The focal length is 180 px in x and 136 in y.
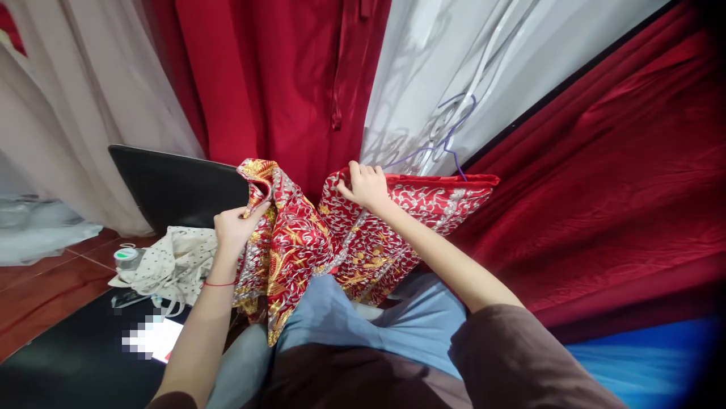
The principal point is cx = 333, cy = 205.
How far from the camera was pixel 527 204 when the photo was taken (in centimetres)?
39.6

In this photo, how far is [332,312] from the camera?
453 mm

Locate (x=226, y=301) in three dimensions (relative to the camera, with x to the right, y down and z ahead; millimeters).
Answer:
(-171, 205, 286)

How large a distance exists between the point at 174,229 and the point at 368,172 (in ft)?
1.72

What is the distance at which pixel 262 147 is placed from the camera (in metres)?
0.44

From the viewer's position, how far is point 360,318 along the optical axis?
46.7 centimetres

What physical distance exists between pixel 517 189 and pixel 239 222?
609 millimetres

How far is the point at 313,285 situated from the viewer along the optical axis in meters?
0.53

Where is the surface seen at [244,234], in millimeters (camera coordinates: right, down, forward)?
(-156, 69, 313)

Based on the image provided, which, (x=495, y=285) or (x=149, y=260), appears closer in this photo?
(x=495, y=285)

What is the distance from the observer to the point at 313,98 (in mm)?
376

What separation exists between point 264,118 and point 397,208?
14.65 inches

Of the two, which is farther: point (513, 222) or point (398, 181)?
point (513, 222)

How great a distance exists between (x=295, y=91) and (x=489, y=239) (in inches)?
24.72

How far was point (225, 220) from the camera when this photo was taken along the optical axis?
307 millimetres

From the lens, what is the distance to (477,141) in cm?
60.1

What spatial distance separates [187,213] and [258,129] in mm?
519

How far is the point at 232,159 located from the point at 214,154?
38mm

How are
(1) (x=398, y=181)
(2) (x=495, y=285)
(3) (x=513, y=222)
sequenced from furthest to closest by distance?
(3) (x=513, y=222) → (1) (x=398, y=181) → (2) (x=495, y=285)

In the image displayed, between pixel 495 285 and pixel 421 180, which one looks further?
pixel 421 180

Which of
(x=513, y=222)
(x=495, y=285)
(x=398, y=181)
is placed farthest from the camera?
(x=513, y=222)

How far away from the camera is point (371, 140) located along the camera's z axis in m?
0.65

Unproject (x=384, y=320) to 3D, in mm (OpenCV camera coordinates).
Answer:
(147, 440, 516)
